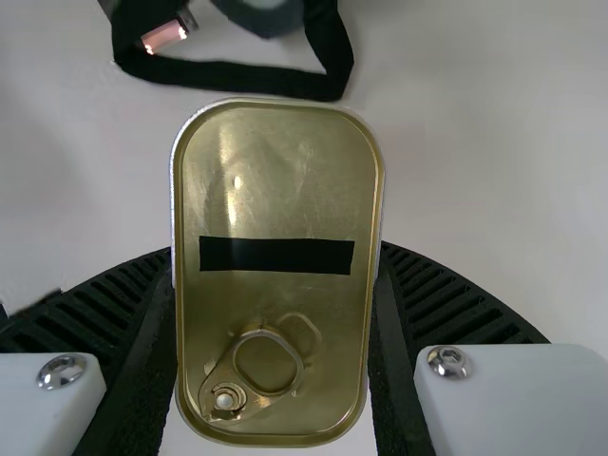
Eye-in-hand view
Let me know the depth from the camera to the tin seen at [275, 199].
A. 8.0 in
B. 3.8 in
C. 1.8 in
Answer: B
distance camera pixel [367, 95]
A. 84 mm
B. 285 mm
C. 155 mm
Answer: B
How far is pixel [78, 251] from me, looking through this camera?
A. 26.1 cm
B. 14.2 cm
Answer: A
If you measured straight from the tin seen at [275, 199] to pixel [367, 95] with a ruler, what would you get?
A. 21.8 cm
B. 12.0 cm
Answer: A
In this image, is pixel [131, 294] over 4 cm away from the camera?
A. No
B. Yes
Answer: B
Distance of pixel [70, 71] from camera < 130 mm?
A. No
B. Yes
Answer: A
